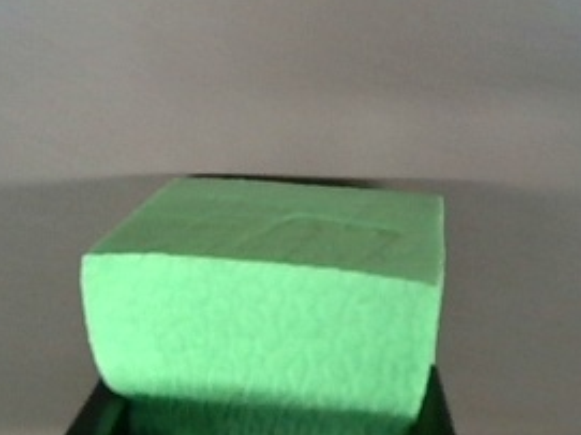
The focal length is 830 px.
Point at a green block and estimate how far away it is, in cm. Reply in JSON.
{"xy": [262, 313], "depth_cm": 13.1}
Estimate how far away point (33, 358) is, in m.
0.204
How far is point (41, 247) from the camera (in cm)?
20.0
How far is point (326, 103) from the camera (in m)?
0.200
